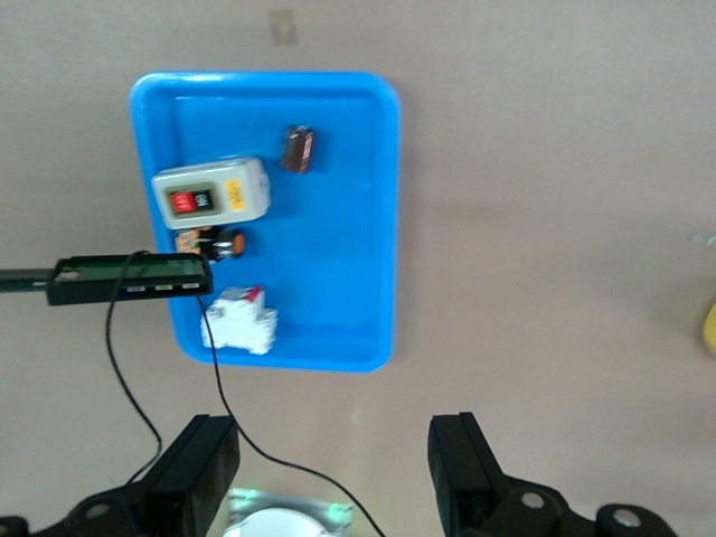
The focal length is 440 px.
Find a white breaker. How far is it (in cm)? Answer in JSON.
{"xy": [241, 326], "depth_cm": 50.4}
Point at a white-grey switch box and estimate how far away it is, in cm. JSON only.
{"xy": [210, 191], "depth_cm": 42.4}
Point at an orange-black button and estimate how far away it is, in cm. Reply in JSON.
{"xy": [218, 241], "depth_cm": 47.2}
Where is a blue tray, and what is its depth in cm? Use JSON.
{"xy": [358, 223], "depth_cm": 47.8}
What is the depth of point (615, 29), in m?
0.382
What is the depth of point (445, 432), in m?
0.138
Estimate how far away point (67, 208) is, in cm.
50.4
